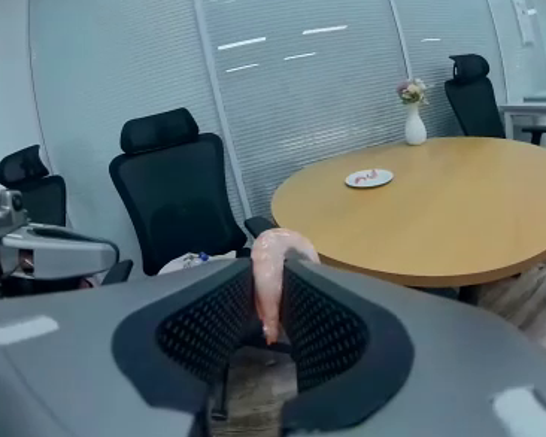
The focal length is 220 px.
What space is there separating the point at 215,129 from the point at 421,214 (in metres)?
0.926

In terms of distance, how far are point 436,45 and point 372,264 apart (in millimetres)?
1445

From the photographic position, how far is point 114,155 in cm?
99.4

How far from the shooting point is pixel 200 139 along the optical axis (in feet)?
3.104

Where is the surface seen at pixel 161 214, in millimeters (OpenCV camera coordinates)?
(-483, -2, 940)

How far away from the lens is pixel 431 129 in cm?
111.4

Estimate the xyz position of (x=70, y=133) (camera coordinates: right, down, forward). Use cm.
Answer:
(-111.1, -38.7, 91.4)

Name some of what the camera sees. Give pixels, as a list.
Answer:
- shrimp [270, 285]

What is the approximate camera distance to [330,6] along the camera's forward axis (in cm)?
80.2

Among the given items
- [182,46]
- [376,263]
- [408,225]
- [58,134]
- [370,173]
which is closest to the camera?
[376,263]

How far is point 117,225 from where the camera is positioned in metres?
1.142

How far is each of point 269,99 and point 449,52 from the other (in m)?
1.213

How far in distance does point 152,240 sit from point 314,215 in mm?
731

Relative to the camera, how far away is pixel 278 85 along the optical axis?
96.2cm

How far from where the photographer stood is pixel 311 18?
0.827 m

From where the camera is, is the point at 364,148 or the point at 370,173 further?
the point at 364,148

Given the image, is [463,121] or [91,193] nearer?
[463,121]

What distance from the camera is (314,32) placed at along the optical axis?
2.818ft
